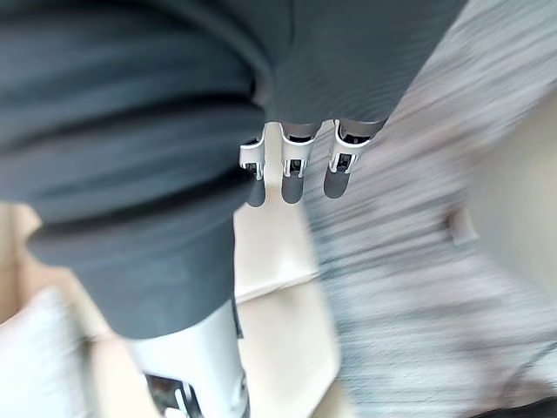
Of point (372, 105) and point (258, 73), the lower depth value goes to point (258, 73).
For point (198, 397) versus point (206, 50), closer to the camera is point (206, 50).
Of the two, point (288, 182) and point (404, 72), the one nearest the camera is point (404, 72).
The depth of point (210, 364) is 7.5 centimetres.
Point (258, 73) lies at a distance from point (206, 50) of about 1.6 centimetres.
